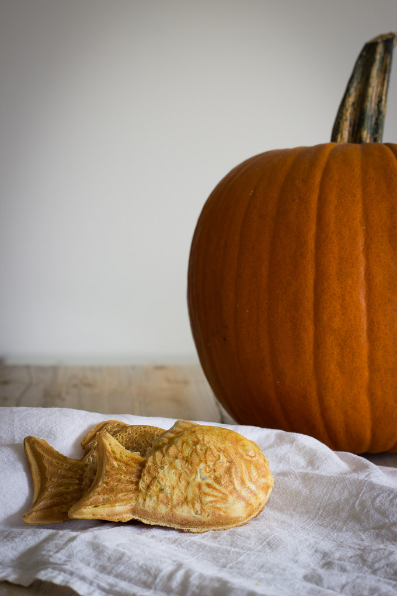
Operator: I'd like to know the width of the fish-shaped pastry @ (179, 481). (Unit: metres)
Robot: 0.070 metres
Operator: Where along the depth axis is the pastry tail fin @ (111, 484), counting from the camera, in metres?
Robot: 0.601 metres
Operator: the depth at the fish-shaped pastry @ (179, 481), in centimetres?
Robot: 60.6 centimetres
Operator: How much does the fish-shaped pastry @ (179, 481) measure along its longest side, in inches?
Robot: 5.4 inches
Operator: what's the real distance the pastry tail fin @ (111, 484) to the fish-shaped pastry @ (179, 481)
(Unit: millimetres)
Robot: 45 millimetres
